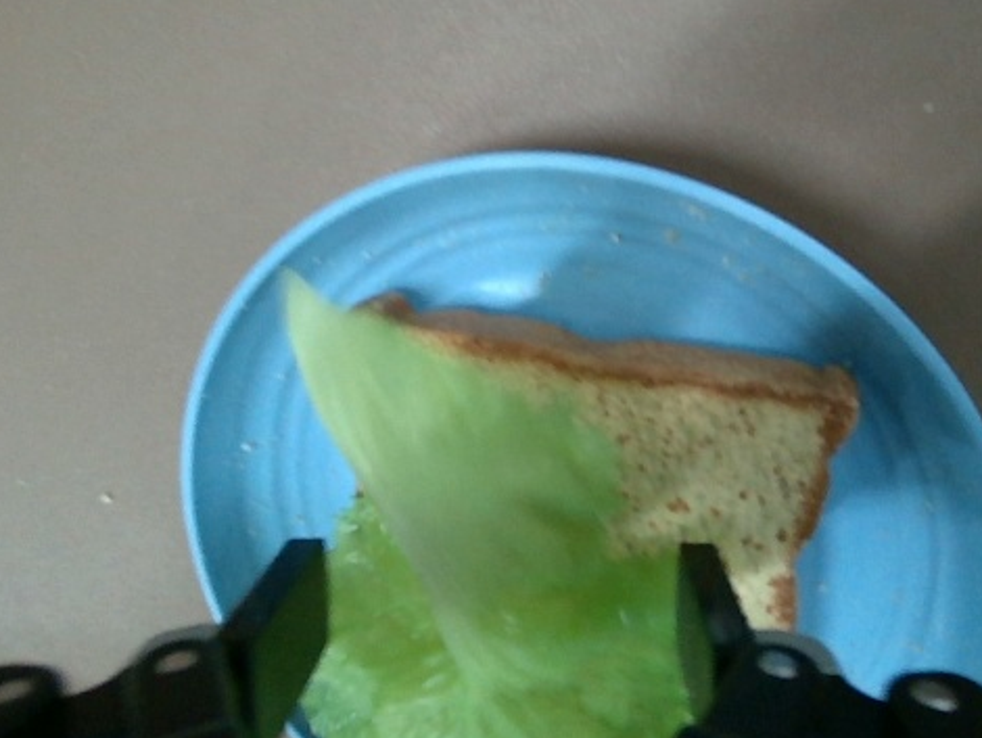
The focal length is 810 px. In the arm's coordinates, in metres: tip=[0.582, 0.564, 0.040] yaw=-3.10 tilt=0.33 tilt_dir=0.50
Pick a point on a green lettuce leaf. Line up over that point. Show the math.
Green lettuce leaf: pixel (502, 651)
Spot straight below the gripper: (507, 577)
Gap right in the picture ~ 0.002 m
Gap up in the picture ~ -0.011 m
Picture right, in the arm's axes = (cos(yaw), sin(yaw)) = (cos(-3.10), sin(-3.10)) = (-0.999, -0.042)
Picture up, in the arm's axes = (-sin(yaw), cos(yaw)) = (0.042, -0.999)
Move = gap right * picture right + gap up * picture up = 0.002 * (-0.999, -0.042) + (-0.011) * (0.042, -0.999) = (-0.002, 0.011) m
Target = tip + move = (0.582, 0.564) + (-0.002, 0.011) = (0.580, 0.575) m
Length of the move = sqrt((-0.002)**2 + 0.011**2) = 0.011 m
Lined up to begin with (within 0.02 m)? 0.011 < 0.02, so yes
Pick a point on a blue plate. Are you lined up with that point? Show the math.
Blue plate: pixel (613, 249)
Spot straight below the gripper: (507, 577)
Gap right in the picture ~ 0.015 m
Gap up in the picture ~ 0.062 m
Picture right, in the arm's axes = (cos(yaw), sin(yaw)) = (cos(-3.10), sin(-3.10)) = (-0.999, -0.042)
Picture up, in the arm's axes = (-sin(yaw), cos(yaw)) = (0.042, -0.999)
Move = gap right * picture right + gap up * picture up = 0.015 * (-0.999, -0.042) + 0.062 * (0.042, -0.999) = (-0.012, -0.063) m
Target = tip + move = (0.582, 0.564) + (-0.012, -0.063) = (0.570, 0.501) m
Length of the move = sqrt((-0.012)**2 + (-0.063)**2) = 0.064 m
Lined up (within 0.02 m)? 0.064 >= 0.02, so no
